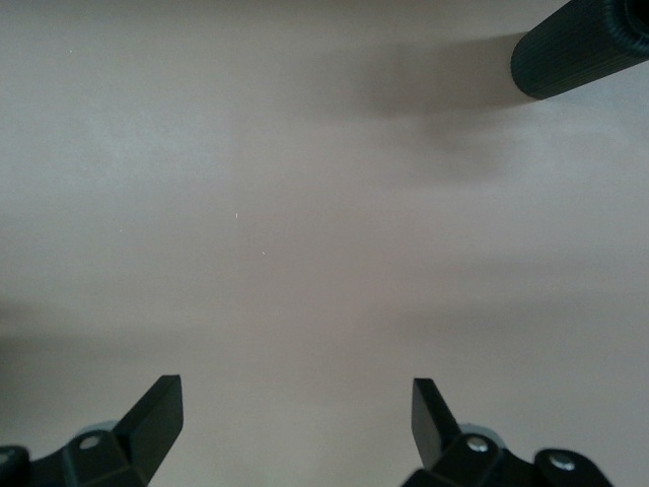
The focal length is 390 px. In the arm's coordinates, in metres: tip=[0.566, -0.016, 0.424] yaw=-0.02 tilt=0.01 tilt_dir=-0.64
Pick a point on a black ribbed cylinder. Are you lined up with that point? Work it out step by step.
Black ribbed cylinder: pixel (591, 40)
Where the gripper would land: (314, 250)
Error right in the picture ≈ 0.279 m
Error up in the picture ≈ 0.230 m
Picture right, in the arm's axes = (cos(yaw), sin(yaw)) = (cos(-0.02), sin(-0.02)) = (1.000, -0.020)
Picture up, in the arm's axes = (-sin(yaw), cos(yaw)) = (0.020, 1.000)
Move = error right * picture right + error up * picture up = 0.279 * (1.000, -0.020) + 0.230 * (0.020, 1.000) = (0.284, 0.224) m
New position = tip + move = (0.566, -0.016) + (0.284, 0.224) = (0.850, 0.208) m
Distance to move = sqrt(0.284^2 + 0.224^2) = 0.362 m
Lined up (within 0.02 m)? 0.362 >= 0.02, so no
